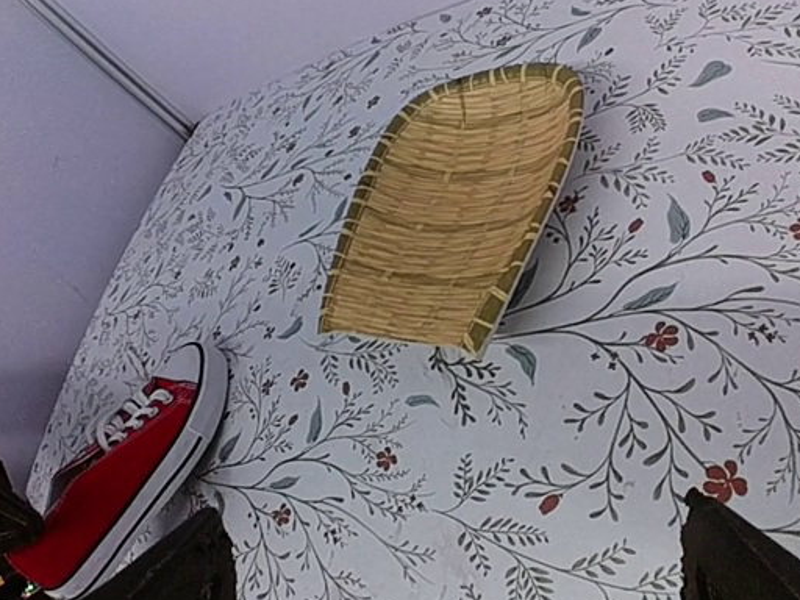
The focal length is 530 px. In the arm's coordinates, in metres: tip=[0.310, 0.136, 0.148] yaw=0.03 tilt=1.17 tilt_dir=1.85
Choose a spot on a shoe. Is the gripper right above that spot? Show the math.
Shoe: at (121, 482)
Going straight down, the gripper lands at: (633, 567)
Gap right in the image: about -0.314 m
Gap up in the image: about 0.054 m
Image right, in the arm's axes = (cos(yaw), sin(yaw)) = (cos(0.03), sin(0.03)) = (1.000, 0.030)
Image up, in the arm's axes = (-sin(yaw), cos(yaw)) = (-0.030, 1.000)
Move = gap right * image right + gap up * image up = -0.314 * (1.000, 0.030) + 0.054 * (-0.030, 1.000) = (-0.316, 0.045) m
New position = tip + move = (0.310, 0.136) + (-0.316, 0.045) = (-0.006, 0.181) m
Length of the move = sqrt((-0.316)^2 + 0.045^2) = 0.319 m
Lined up (within 0.02 m)? 0.319 >= 0.02, so no
